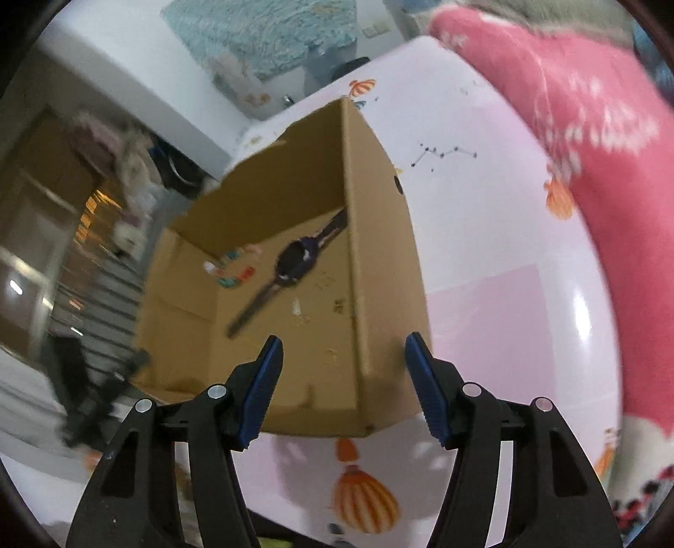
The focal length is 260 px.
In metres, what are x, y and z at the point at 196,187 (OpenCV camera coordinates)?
(-1.021, -0.610, 1.496)

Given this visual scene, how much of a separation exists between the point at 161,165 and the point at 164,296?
1552mm

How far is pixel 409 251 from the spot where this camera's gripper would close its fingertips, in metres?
0.068

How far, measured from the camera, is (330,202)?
0.721 ft

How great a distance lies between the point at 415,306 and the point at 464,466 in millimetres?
94

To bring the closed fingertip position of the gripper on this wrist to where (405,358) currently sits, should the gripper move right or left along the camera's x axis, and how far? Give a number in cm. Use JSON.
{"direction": "right", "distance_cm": 2.5}

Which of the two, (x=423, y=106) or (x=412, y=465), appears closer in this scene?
(x=412, y=465)

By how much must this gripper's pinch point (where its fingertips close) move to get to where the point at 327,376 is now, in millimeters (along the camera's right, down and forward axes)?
(-13, 35, 46)

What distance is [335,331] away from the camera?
18.5cm

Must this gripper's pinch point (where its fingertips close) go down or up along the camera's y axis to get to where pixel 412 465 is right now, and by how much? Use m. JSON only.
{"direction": "down", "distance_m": 0.075}

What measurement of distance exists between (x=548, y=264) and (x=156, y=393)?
11.97 inches

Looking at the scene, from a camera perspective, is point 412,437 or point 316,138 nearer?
point 412,437

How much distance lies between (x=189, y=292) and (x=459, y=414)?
0.277 metres

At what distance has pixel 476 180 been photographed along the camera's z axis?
0.160 metres

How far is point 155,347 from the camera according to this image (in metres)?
0.196

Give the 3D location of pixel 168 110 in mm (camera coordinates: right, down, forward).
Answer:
(-918, -864, 902)

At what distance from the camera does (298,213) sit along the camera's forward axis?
0.232 metres

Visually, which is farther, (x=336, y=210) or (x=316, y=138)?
(x=336, y=210)

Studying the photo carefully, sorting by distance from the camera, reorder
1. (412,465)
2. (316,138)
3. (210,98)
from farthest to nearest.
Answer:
(210,98)
(316,138)
(412,465)

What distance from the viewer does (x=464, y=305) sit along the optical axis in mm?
140

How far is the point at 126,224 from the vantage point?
1.070 m

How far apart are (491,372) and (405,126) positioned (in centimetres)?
23.6

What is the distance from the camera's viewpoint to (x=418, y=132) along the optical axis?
21.5cm

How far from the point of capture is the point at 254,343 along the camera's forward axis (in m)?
0.225

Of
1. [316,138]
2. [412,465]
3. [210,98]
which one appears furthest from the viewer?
[210,98]

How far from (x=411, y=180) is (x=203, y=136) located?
142.2 cm

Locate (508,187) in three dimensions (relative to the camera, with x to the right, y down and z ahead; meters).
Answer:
(0.110, -0.059, 0.142)
